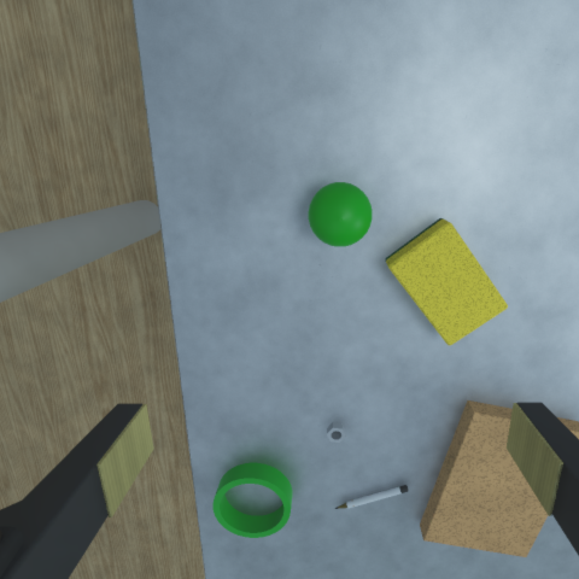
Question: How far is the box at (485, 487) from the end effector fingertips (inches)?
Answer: 17.5 in.

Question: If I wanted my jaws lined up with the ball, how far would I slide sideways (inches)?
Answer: Right by 0.4 in.

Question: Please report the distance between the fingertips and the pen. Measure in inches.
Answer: 17.5 in.

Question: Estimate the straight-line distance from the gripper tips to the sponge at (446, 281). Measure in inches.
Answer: 11.6 in.

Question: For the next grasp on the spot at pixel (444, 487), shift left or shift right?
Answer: Right.

